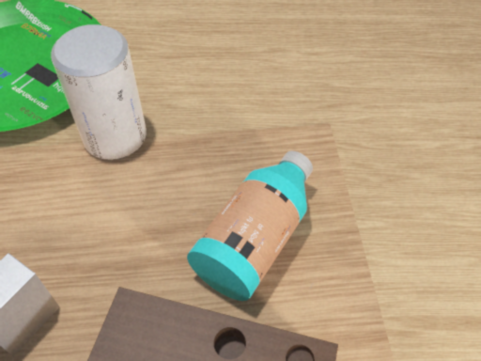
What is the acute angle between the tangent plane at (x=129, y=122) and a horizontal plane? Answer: 90 degrees
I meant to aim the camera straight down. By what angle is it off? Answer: 35 degrees
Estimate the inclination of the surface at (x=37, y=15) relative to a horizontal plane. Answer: 37 degrees
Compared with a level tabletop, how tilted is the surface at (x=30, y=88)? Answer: 0 degrees
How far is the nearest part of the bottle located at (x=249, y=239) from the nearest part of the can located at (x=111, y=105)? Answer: 12.4 cm
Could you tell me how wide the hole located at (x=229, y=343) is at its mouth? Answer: 2.4 cm
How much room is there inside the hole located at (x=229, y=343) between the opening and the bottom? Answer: 2.0 cm
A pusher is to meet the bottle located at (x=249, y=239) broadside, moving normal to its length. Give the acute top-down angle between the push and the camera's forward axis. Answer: 58 degrees
